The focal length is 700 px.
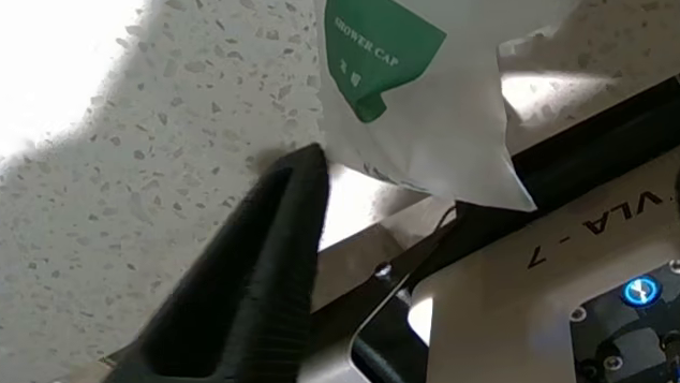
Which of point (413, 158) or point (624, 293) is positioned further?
point (624, 293)

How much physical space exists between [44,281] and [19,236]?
0.071ft

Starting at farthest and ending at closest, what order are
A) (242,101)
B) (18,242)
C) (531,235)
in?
(531,235) → (18,242) → (242,101)

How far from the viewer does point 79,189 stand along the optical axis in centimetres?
22.7

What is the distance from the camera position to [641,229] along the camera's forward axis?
259mm

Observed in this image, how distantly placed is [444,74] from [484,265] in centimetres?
17.6

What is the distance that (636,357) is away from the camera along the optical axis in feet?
1.111

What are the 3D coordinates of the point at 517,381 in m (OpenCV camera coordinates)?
(0.064, 0.068, 0.243)

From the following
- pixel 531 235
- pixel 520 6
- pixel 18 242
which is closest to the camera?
pixel 520 6

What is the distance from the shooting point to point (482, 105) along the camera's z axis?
16.9 cm

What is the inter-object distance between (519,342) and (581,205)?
7.5 centimetres

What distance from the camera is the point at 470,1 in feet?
0.459

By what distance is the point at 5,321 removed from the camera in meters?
0.272

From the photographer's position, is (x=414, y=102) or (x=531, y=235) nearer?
(x=414, y=102)

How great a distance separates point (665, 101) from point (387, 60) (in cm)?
19.4

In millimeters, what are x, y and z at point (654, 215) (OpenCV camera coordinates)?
(124, 9, 261)

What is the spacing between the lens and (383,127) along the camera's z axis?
0.157 meters

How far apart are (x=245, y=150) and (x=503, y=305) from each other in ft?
0.425

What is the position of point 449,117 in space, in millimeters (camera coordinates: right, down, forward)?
(26, -17, 163)

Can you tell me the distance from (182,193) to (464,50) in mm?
114

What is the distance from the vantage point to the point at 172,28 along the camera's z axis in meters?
0.188

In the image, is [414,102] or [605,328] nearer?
[414,102]

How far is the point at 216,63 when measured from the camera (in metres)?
0.194
